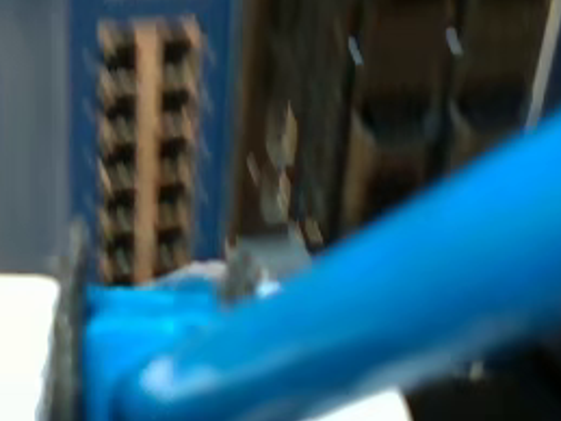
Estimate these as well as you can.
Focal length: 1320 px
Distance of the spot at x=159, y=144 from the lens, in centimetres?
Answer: 35.0
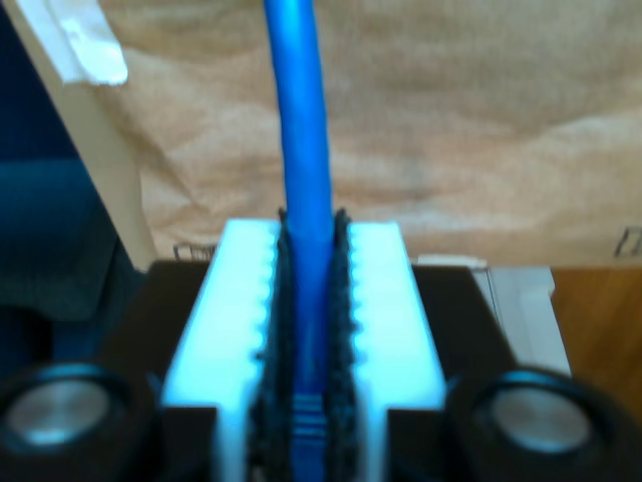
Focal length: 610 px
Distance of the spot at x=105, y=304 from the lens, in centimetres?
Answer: 112.0
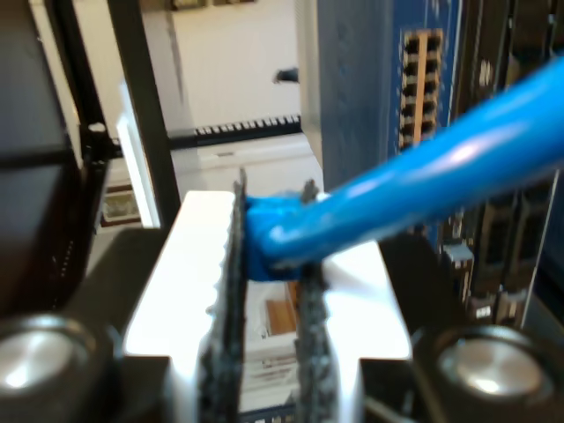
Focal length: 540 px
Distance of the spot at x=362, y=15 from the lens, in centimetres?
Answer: 38.5
